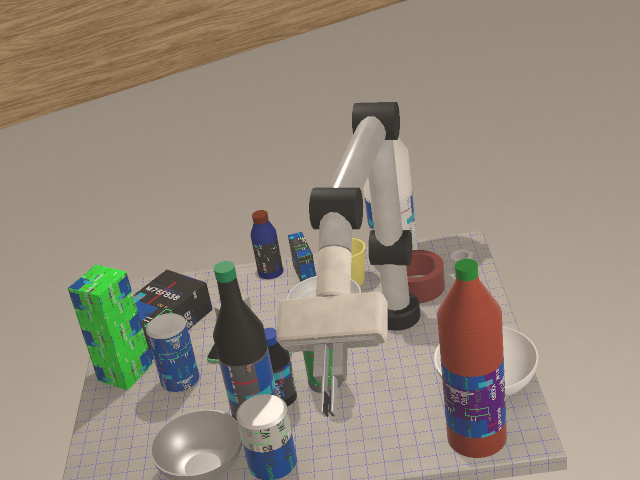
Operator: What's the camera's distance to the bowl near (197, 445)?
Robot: about 152 centimeters
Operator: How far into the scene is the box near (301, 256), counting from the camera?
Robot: about 182 centimeters
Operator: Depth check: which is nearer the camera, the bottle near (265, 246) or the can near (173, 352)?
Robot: the can
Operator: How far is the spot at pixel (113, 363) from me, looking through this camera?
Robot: about 165 centimeters
